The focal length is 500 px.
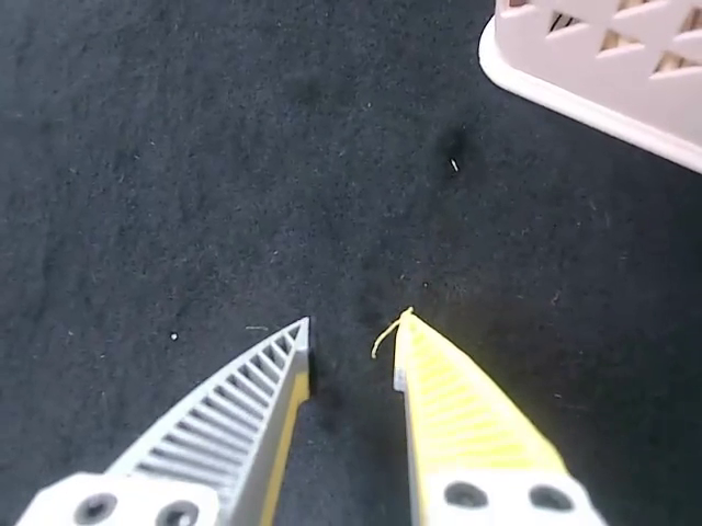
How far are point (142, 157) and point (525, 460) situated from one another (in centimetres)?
17.9

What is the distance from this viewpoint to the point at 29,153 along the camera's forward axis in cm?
21.5

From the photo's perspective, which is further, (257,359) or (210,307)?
(210,307)

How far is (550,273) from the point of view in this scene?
0.16 metres

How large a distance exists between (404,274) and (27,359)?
0.462 ft

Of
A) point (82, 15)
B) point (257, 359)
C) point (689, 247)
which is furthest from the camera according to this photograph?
point (82, 15)

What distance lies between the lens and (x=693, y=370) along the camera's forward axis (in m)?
0.14

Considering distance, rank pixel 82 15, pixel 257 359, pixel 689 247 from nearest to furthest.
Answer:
pixel 257 359
pixel 689 247
pixel 82 15

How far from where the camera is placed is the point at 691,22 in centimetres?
11.9

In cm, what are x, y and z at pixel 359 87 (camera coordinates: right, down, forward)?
(0.8, -6.6, 19.3)

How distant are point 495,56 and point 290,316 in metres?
0.12

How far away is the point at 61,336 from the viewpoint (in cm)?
18.4

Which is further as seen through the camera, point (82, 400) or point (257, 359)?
point (82, 400)

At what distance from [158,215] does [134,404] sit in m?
0.07

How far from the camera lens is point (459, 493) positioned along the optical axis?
0.08m

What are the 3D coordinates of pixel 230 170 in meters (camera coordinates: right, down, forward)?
(-0.042, -0.034, 0.192)

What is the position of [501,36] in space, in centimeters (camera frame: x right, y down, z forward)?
(5.2, -7.1, 16.1)

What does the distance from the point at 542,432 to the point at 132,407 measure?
0.432 feet

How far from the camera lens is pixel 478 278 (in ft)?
0.53

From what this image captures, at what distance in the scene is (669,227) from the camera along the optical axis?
0.508 ft

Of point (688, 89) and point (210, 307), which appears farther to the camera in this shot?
point (210, 307)

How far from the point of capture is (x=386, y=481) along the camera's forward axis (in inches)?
5.81

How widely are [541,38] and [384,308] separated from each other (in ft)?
0.31
